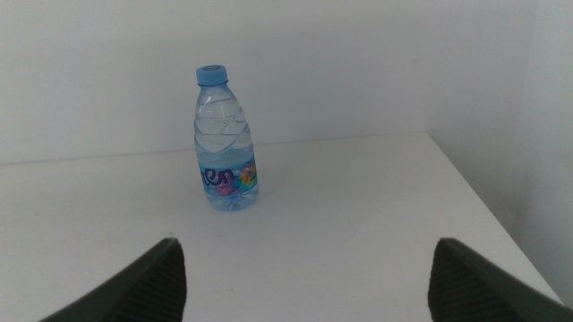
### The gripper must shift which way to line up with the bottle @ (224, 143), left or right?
Left.

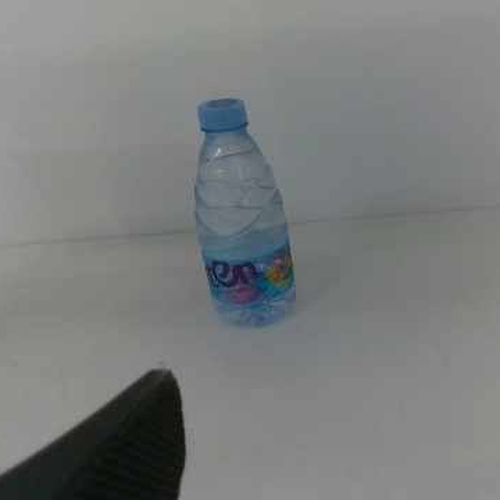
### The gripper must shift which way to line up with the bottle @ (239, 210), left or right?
Left.

